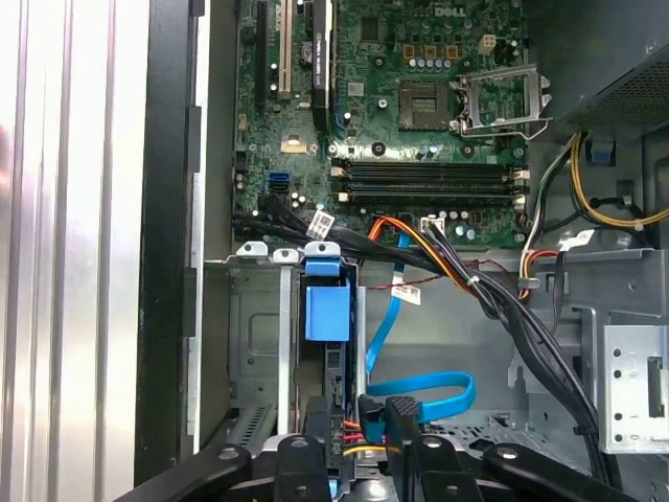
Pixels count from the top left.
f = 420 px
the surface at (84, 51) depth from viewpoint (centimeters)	37.1
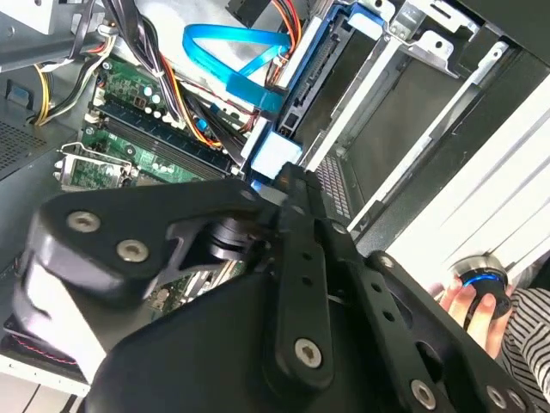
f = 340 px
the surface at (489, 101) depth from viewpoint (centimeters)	16.1
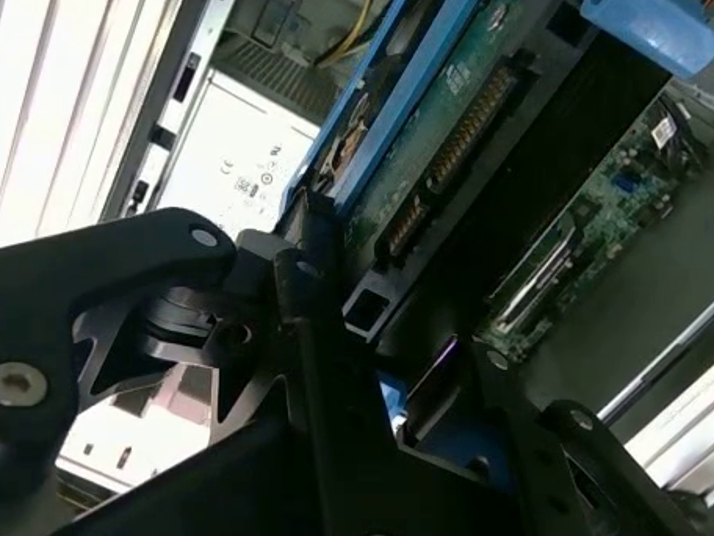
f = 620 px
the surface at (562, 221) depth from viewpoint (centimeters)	45.4
